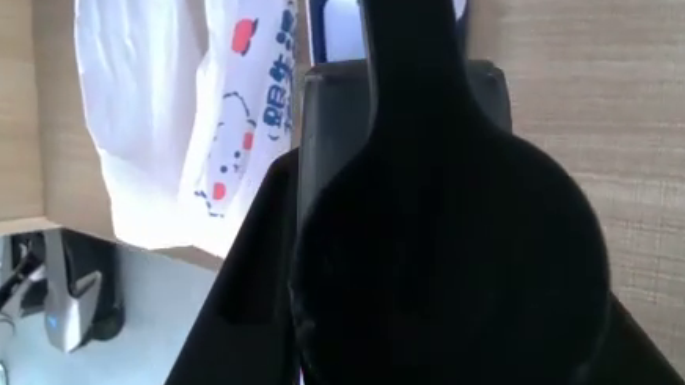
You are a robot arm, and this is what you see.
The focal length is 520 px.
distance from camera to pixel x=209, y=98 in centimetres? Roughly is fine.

36 cm

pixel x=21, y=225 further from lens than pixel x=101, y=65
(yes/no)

yes

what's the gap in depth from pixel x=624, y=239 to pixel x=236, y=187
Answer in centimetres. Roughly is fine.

12 cm

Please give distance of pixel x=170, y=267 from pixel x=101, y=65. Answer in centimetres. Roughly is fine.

127 cm

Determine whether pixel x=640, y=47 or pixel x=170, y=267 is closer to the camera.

pixel x=640, y=47

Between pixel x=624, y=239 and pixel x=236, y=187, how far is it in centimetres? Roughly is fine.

28 cm

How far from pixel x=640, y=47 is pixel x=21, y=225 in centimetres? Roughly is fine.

78 cm

